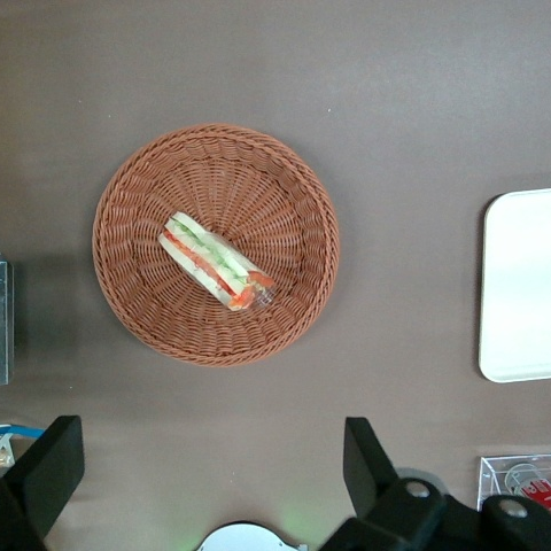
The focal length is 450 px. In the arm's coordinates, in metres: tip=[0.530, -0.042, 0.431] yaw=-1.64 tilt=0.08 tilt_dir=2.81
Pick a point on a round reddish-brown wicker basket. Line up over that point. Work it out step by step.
Round reddish-brown wicker basket: at (230, 177)
Spot straight below the gripper: (244, 244)
Offset right in the image: about -0.017 m
Offset up in the image: about 0.083 m
Image right, in the arm's axes = (cos(yaw), sin(yaw)) = (cos(-1.64), sin(-1.64)) = (-0.069, -0.998)
Image up, in the arm's axes = (-sin(yaw), cos(yaw)) = (0.998, -0.069)
Move = offset right * image right + offset up * image up = -0.017 * (-0.069, -0.998) + 0.083 * (0.998, -0.069) = (0.084, 0.011) m
Target = tip + move = (0.530, -0.042) + (0.084, 0.011) = (0.614, -0.031) m
Distance to move = sqrt(0.084^2 + 0.011^2) = 0.085 m
Lined up already (within 0.02 m)? 0.085 >= 0.02, so no
